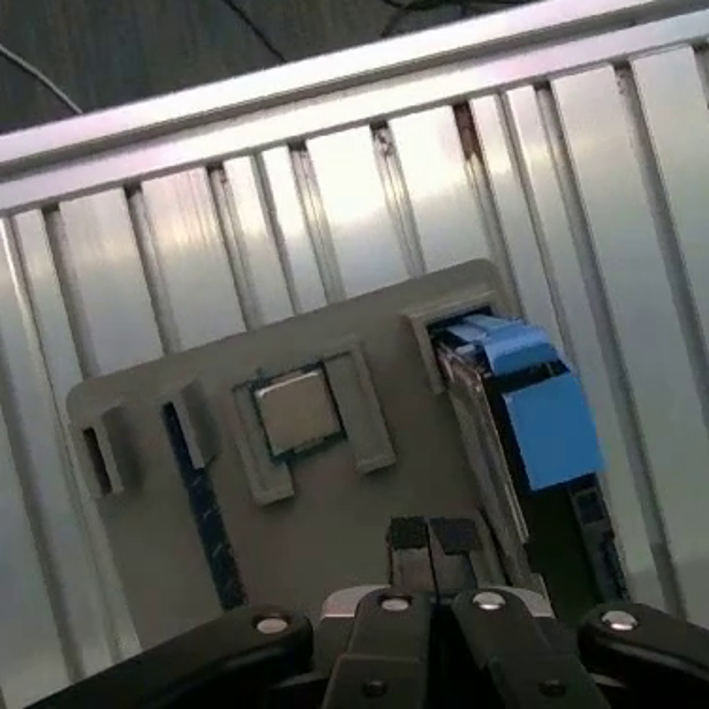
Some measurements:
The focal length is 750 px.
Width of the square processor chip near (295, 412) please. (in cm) 3.2 cm
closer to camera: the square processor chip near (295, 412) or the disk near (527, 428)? The disk, by the look of it.
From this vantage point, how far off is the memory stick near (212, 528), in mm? Depth: 326 mm.
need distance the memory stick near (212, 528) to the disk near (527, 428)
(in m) My estimate is 0.188 m.
